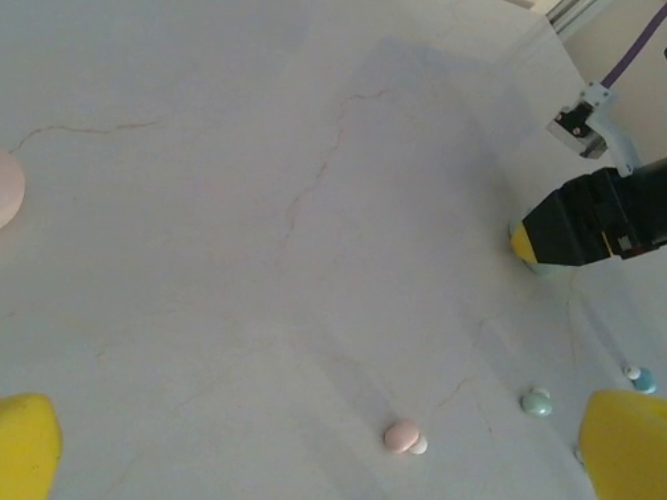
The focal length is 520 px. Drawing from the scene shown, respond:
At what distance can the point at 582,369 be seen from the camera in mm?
438

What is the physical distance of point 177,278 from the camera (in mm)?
282

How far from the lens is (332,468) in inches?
11.15

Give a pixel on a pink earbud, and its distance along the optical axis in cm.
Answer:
(402, 439), 30.4 cm

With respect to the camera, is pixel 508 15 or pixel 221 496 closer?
pixel 221 496

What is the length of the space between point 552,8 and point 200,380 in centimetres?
82.0

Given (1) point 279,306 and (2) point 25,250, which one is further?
(1) point 279,306

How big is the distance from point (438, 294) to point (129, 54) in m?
0.271

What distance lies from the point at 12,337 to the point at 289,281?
15.0 cm

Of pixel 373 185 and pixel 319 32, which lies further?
pixel 319 32

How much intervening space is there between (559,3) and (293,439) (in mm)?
808

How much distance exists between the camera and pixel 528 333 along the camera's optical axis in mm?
421

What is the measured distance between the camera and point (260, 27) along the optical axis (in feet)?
1.348

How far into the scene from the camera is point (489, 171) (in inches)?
19.60

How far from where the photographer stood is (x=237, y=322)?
0.290 meters

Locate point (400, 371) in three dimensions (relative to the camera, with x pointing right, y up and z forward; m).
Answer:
(0.042, -0.076, 0.336)

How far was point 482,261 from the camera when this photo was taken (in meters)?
0.431

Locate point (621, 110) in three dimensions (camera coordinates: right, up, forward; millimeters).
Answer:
(427, 208, 775)
